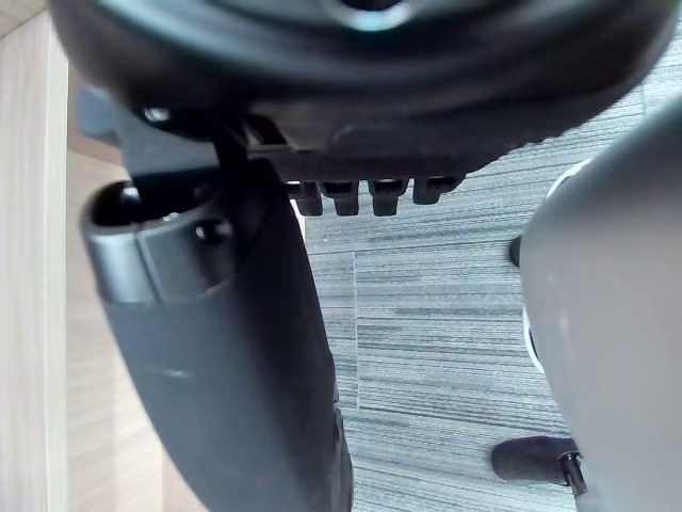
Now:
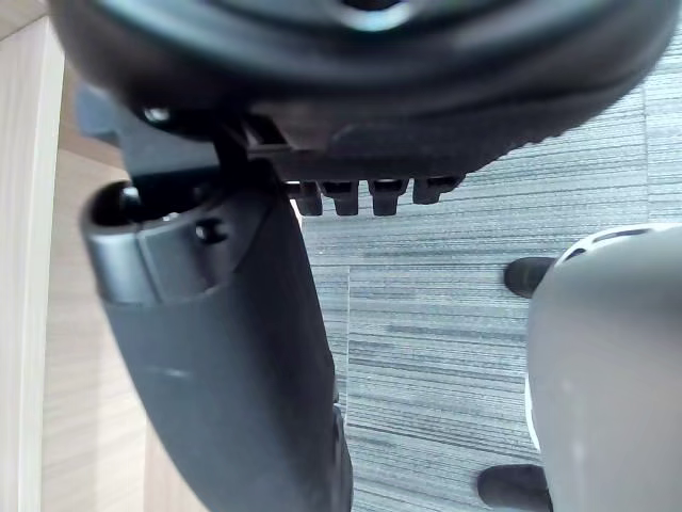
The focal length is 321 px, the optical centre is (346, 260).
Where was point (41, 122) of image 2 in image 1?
[49, 112]
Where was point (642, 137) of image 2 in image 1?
[640, 106]
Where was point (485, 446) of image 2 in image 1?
[497, 420]
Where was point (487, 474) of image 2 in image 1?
[500, 448]
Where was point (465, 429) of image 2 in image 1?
[476, 405]
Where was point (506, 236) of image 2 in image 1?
[509, 212]
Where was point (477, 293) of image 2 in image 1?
[483, 271]
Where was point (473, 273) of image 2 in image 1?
[478, 251]
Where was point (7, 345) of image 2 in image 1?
[28, 331]
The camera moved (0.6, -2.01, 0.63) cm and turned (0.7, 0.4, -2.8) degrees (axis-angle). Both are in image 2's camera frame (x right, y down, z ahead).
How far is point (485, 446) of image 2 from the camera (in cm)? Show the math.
In image 1: (497, 420)
Lens distortion: small
Without the rotation = (497, 420) rotated by (-0.7, -0.4, 2.8) degrees = (487, 432)
Disparity in y = 432 - 446 = -14 px
Pixels from centre = 432 - 260 = 172 px
Depth = (focal length × move down - pixels from centre × move ahead) / disparity = (321 × (-2.01) - 172 × 0.63) / (-14) = (-645.21 - 108.36) / (-14) = -753.57 / (-14) = 53.8 cm
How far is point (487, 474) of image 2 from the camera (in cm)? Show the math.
In image 1: (500, 448)
Lens distortion: small
Without the rotation = (500, 448) rotated by (-0.7, -0.4, 2.8) degrees = (489, 460)
Disparity in y = 460 - 474 = -14 px
Pixels from centre = 460 - 260 = 200 px
Depth = (focal length × move down - pixels from centre × move ahead) / disparity = (321 × (-2.01) - 200 × 0.63) / (-14) = (-645.21 - 126) / (-14) = -771.21 / (-14) = 55.1 cm
